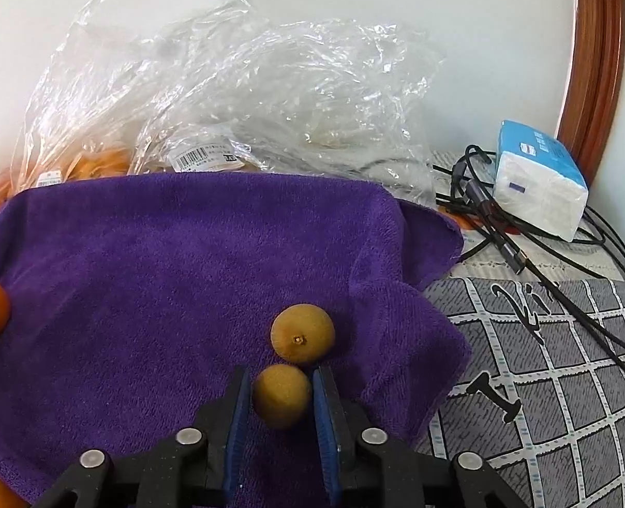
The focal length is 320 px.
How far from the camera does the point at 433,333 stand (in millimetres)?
108

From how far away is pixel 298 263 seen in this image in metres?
0.184

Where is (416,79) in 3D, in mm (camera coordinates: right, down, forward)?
(95, -157, 243)

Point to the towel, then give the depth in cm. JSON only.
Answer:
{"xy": [172, 279], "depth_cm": 17.5}

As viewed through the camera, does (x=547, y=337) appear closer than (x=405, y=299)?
No

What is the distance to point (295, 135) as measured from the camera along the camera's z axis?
0.852ft

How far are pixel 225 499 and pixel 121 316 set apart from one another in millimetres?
137

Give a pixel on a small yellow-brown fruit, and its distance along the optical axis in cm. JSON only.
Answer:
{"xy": [280, 395], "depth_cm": 10.5}

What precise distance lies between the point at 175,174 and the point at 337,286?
0.135 meters

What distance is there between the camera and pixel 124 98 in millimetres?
255

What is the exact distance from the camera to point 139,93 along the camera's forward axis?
25.7 cm

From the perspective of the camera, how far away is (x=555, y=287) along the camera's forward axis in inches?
7.12

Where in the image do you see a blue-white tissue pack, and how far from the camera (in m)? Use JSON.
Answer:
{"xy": [538, 178], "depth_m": 0.213}

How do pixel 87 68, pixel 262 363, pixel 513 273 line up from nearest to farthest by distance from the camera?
pixel 262 363 → pixel 513 273 → pixel 87 68

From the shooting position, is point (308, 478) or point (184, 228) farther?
point (184, 228)

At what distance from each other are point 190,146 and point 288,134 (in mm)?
81

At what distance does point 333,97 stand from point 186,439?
271 mm

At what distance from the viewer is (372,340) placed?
121mm

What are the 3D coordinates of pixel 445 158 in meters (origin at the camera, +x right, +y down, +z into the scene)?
(0.146, -0.107, 0.318)

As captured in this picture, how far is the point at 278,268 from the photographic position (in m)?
0.182
